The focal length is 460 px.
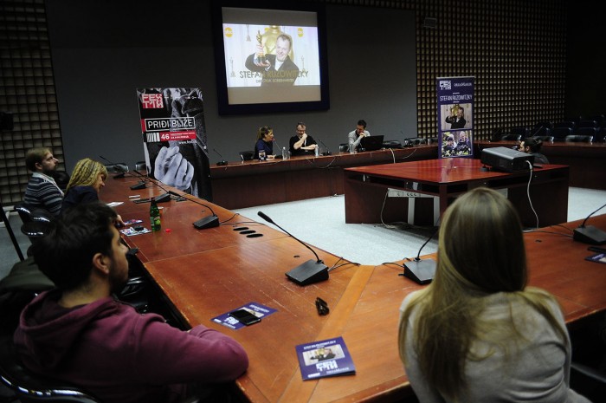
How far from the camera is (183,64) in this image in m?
7.59

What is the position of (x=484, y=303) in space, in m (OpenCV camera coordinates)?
(0.34, 0.19, 0.88)

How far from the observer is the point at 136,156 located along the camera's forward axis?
7559mm

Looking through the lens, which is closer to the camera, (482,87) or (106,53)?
(106,53)

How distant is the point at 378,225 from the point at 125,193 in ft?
8.72

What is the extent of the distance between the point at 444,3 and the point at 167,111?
23.4ft

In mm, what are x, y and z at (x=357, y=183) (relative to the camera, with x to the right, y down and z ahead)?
(606, -200, 5074)

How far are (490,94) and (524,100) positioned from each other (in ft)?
3.73

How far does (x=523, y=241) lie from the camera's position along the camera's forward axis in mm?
895

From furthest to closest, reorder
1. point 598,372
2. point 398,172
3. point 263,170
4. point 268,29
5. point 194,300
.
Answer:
point 268,29 → point 263,170 → point 398,172 → point 194,300 → point 598,372

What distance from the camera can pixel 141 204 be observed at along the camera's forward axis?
151 inches

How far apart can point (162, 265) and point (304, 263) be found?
27.3 inches

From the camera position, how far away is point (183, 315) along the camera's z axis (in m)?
1.54

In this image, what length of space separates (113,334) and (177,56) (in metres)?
7.22

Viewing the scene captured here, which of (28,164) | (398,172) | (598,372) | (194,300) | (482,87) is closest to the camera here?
(598,372)

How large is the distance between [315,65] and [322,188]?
9.18ft

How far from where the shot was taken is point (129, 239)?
2.69m

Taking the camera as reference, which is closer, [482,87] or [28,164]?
[28,164]

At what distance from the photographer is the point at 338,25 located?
345 inches

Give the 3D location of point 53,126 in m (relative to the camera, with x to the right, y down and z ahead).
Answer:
(-3.76, -1.12, 6.93)

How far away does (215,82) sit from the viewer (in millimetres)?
7863

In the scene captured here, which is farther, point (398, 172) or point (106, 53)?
point (106, 53)

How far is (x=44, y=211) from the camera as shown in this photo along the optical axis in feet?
10.2
